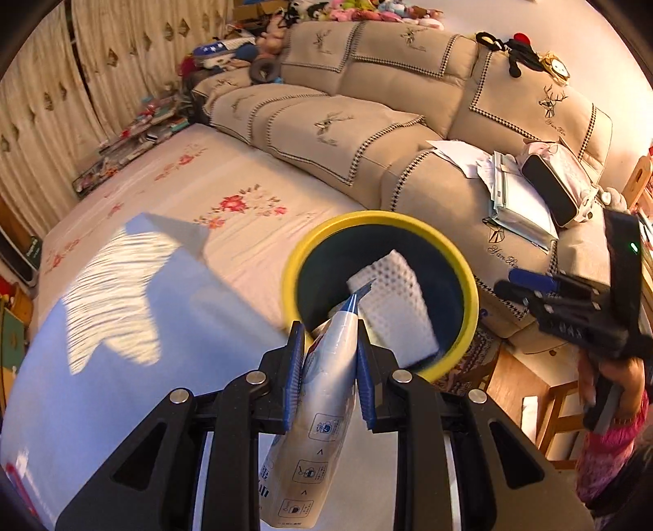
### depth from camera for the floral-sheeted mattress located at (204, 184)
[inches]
46.5 in

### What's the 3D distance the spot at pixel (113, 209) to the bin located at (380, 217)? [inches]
65.5 in

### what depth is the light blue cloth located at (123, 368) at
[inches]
6.7 in

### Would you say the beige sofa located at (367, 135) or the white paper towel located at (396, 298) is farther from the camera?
The beige sofa

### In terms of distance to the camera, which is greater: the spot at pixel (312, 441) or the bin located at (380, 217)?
The bin located at (380, 217)

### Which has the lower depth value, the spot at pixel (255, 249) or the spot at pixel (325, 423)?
The spot at pixel (325, 423)

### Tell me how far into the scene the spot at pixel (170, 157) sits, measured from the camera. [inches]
55.6 in

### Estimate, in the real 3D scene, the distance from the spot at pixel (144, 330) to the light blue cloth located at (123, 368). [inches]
1.9 in

